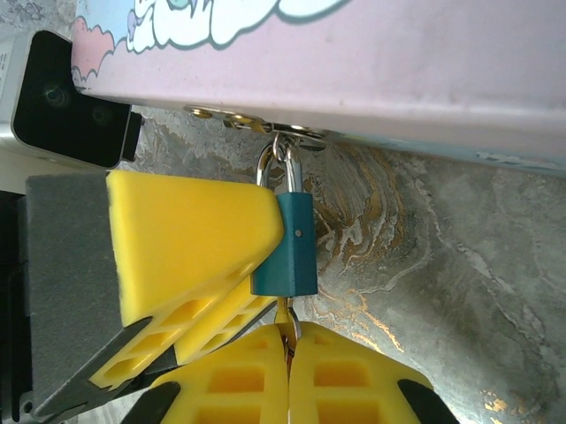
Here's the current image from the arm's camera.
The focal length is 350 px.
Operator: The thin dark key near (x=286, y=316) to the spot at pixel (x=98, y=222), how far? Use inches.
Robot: ~2.0 in
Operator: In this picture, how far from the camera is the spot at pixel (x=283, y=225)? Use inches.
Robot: ~3.3 in
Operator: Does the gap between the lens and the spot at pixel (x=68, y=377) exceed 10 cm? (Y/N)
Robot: N
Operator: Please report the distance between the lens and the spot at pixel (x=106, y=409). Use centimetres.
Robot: ~29.1 cm
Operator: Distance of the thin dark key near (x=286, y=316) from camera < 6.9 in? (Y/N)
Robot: Y
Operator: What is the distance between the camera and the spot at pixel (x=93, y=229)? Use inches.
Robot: ~3.1 in
